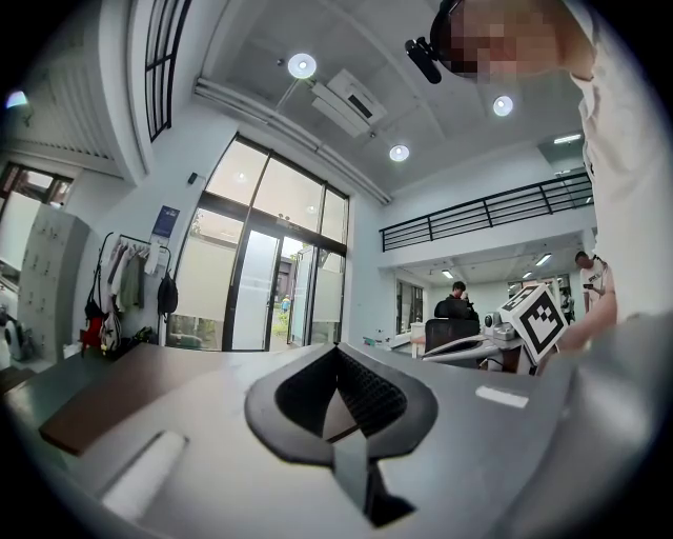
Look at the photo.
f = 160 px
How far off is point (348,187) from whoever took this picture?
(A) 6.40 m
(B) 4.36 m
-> (B) 4.36 m
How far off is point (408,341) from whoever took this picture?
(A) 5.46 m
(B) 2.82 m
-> (A) 5.46 m
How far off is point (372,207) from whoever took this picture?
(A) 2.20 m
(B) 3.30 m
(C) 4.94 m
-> (C) 4.94 m
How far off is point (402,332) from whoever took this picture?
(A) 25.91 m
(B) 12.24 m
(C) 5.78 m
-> (C) 5.78 m
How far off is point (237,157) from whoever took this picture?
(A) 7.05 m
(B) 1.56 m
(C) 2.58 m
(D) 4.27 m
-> (C) 2.58 m
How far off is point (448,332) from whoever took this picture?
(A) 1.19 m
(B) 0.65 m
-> (A) 1.19 m
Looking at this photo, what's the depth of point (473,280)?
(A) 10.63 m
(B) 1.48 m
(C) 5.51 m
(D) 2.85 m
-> (C) 5.51 m
